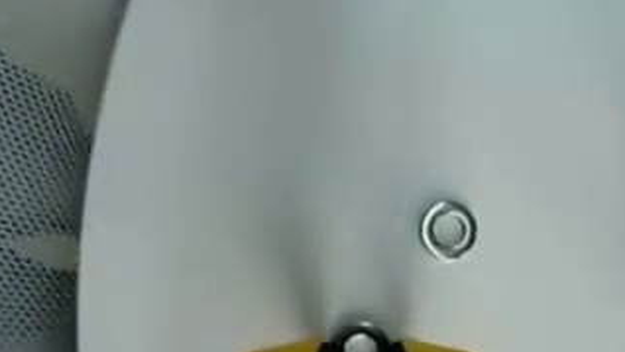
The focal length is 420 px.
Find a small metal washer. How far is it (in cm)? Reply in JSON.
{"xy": [447, 213], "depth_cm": 13.1}
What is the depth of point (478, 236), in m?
0.13
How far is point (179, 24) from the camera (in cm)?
15.8
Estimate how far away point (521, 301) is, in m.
0.12
